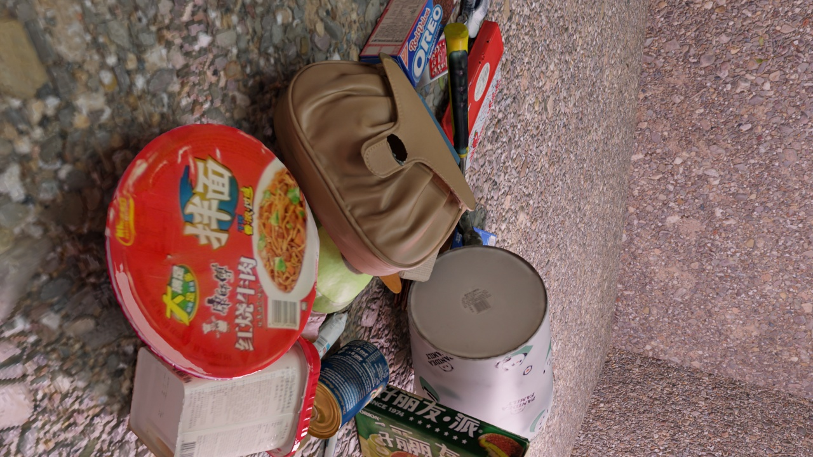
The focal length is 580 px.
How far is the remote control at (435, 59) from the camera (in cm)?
81.4
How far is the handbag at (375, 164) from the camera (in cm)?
54.1
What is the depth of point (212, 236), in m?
0.422
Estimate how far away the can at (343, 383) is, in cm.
69.6
